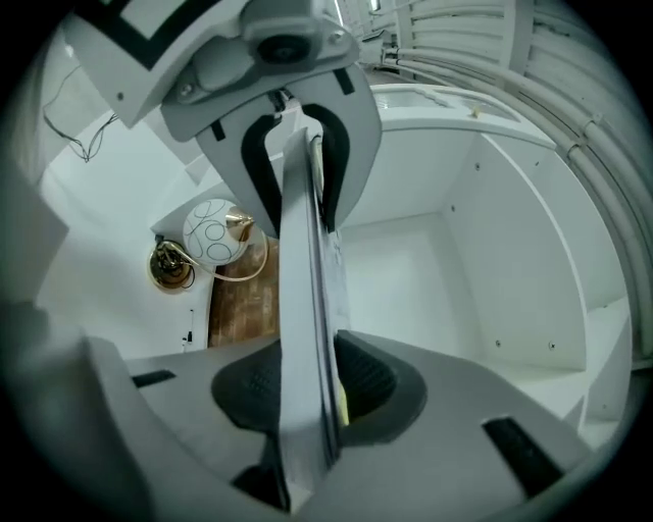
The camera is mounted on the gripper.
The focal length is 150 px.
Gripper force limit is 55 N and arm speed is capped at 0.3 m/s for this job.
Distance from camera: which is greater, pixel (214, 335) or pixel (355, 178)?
I'd go with pixel (214, 335).
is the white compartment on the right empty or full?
It looks empty.
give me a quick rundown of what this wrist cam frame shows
A grey gripper holds a thin, flat item edge-on, with an empty white shelf unit on the right and a white lamp-like object with a circle pattern near a brown wooden surface on the left.
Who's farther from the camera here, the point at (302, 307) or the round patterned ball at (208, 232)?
The round patterned ball sits farther back.
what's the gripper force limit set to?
The gripper force limit is 55 N.
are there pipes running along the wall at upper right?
Yes, several light-coloured pipes run along it.
